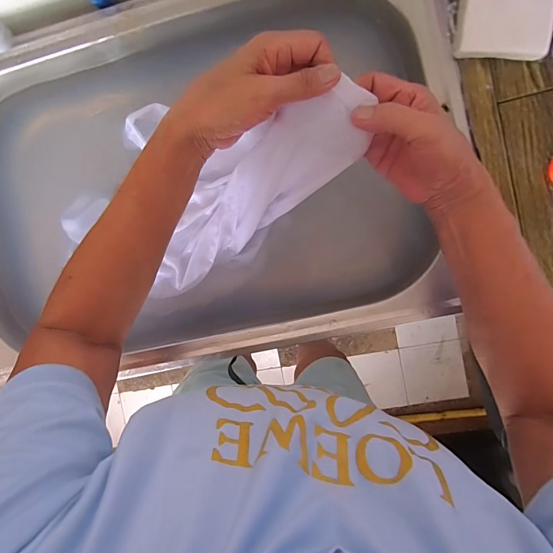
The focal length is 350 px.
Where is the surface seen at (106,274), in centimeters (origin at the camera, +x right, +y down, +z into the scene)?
(-13.7, -0.2, 26.6)

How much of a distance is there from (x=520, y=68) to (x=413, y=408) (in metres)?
1.14

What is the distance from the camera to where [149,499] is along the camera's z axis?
0.18 meters

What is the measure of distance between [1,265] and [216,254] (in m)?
0.28

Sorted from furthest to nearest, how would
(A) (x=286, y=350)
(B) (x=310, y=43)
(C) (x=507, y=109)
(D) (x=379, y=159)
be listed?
(A) (x=286, y=350) > (C) (x=507, y=109) > (D) (x=379, y=159) > (B) (x=310, y=43)

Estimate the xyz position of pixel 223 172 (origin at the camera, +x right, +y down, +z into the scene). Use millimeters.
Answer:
(-64, -122, 397)

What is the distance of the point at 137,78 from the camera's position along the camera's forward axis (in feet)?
1.43

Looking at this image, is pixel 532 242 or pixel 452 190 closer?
pixel 452 190

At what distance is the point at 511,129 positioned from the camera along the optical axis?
37.2 cm

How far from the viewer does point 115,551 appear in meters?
0.15

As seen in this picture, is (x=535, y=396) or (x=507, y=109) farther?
(x=507, y=109)

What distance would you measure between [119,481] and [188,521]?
40 millimetres

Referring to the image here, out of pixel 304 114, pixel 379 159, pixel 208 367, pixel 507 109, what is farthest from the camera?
pixel 208 367

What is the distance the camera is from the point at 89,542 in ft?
0.49

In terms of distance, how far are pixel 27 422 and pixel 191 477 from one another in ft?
0.34

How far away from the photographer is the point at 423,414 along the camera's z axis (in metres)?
1.28

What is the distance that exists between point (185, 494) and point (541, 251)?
0.40 m

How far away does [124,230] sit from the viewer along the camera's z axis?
266 mm

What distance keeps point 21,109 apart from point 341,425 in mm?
520

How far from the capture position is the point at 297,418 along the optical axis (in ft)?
0.80

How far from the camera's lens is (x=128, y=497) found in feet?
0.57

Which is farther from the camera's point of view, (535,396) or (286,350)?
(286,350)

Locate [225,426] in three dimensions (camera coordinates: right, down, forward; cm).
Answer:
(-3.6, 9.9, 24.0)
